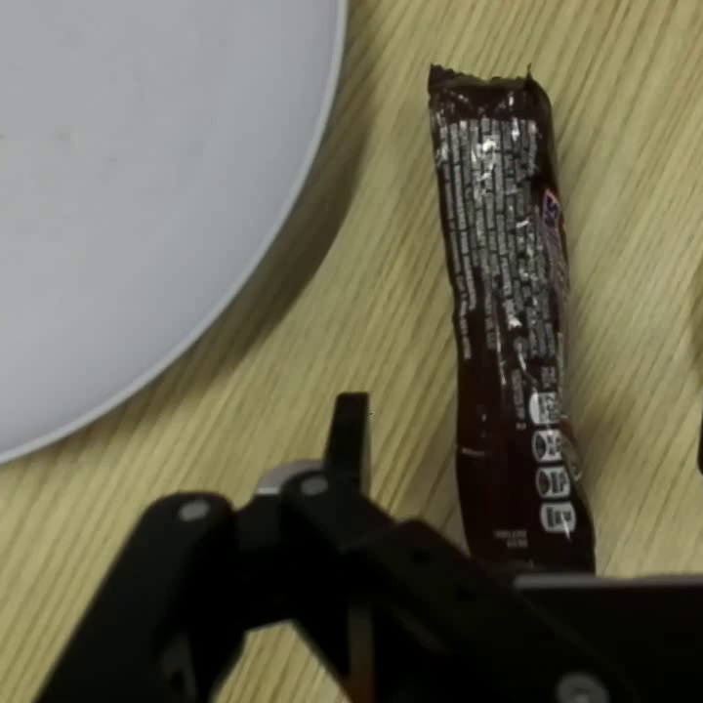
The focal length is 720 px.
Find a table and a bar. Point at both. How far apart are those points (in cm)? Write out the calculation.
Table: at (641, 245), depth: about 19.9 cm
Bar: at (512, 318), depth: about 16.9 cm
Difference in the image plane: about 4.6 cm
Depth difference = 19.9 - 16.9 = 3.0 cm
Straight-line distance = sqrt(difference in the image plane^2 + depth difference^2) = sqrt(4.6^2 + 3.0^2) = 5.5 cm
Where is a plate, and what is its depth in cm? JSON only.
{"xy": [37, 214], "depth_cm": 20.1}
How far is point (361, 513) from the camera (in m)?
0.11
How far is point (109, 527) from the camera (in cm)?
19.6
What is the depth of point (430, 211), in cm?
20.0
